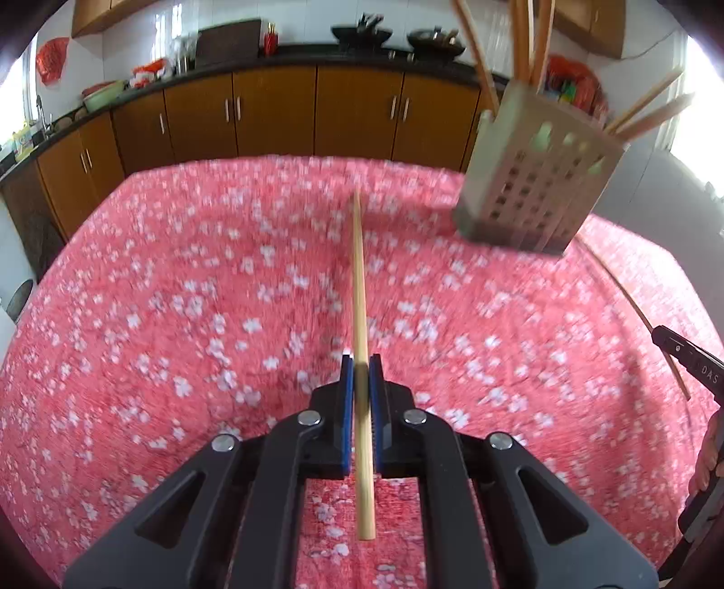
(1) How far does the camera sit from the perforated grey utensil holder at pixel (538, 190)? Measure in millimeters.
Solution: 184 mm
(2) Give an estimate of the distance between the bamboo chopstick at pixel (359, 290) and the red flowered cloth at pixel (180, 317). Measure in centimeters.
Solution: 11 cm
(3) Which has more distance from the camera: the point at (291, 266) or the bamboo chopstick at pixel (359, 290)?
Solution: The point at (291, 266)
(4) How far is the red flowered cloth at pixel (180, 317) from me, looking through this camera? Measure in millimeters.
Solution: 148 mm
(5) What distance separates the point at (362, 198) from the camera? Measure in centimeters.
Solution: 25 cm
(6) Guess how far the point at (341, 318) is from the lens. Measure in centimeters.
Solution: 16 cm
